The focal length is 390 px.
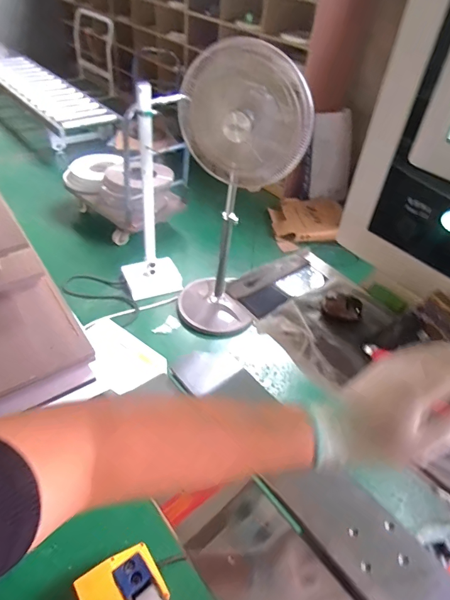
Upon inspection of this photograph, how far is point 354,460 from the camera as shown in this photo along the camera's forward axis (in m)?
0.354

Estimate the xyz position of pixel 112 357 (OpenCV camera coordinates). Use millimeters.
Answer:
(-482, 246, 1680)

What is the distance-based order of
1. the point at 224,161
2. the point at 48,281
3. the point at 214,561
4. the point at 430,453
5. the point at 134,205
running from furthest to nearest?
the point at 134,205
the point at 224,161
the point at 48,281
the point at 214,561
the point at 430,453

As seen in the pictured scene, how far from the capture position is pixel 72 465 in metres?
0.276

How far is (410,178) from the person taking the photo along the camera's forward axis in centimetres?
59.9

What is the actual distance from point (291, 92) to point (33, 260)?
960 millimetres

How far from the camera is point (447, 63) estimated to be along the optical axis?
0.503 m

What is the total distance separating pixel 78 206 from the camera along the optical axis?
2.511 m

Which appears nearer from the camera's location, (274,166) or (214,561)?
(214,561)

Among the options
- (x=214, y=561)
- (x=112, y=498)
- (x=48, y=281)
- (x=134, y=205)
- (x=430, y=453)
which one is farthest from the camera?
(x=134, y=205)

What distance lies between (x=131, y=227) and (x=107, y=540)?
1.636 metres

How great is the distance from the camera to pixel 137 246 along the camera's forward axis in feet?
8.033

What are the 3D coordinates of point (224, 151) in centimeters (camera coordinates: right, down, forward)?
(-0.4, -58.3, 154.9)

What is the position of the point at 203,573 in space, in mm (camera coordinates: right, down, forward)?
(-37, 471, 676)

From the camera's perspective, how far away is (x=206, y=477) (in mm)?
344

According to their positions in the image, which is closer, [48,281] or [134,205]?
[48,281]

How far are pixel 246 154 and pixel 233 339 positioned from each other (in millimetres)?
918

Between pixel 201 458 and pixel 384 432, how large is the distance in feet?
0.537

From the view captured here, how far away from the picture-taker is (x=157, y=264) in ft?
7.216

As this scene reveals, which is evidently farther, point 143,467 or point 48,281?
point 48,281

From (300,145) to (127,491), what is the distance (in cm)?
130.3

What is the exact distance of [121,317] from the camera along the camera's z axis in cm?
203.3

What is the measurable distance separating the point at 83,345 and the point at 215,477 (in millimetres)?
744
